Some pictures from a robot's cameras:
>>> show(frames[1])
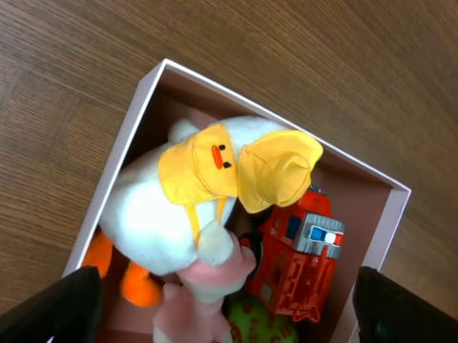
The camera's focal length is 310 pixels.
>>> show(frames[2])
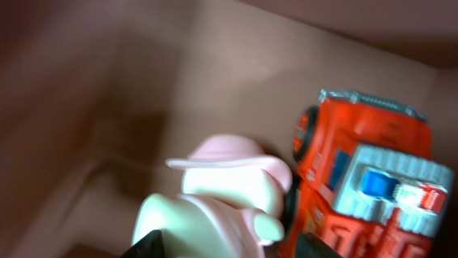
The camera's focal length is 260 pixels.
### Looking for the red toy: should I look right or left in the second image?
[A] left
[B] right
B

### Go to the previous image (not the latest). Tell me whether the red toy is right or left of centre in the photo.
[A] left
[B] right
B

